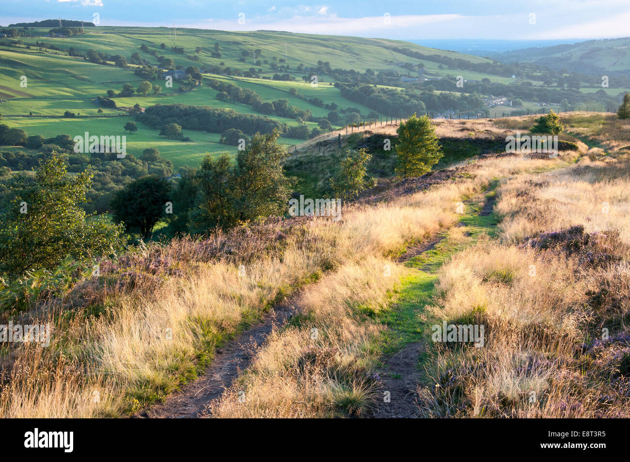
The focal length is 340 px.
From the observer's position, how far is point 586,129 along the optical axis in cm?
5022

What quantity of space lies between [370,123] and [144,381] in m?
70.8

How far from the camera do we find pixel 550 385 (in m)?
4.02

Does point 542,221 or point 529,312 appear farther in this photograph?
point 542,221

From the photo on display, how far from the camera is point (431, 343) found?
5590 millimetres

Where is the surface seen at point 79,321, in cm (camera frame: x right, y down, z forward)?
(-404, 155, 584)

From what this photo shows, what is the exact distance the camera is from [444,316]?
235 inches

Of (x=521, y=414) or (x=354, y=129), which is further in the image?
(x=354, y=129)

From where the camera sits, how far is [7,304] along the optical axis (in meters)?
6.34

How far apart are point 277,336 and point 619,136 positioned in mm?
55522

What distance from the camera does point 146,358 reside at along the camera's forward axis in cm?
510

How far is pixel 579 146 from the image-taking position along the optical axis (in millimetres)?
38531

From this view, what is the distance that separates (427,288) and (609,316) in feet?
11.2

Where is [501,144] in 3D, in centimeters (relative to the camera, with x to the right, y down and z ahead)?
(2457, -1144, 4488)

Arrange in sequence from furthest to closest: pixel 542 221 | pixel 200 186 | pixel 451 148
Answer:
pixel 451 148, pixel 200 186, pixel 542 221

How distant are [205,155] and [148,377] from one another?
25746 millimetres

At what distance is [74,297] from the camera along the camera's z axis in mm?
6477

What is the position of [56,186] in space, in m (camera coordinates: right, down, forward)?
(-14.42, -2.46, 18.98)

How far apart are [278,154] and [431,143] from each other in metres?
18.6

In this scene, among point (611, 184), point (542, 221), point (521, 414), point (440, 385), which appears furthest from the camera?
point (611, 184)

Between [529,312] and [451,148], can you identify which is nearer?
[529,312]

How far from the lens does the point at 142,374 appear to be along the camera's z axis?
475 centimetres

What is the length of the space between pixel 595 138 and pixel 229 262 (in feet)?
181
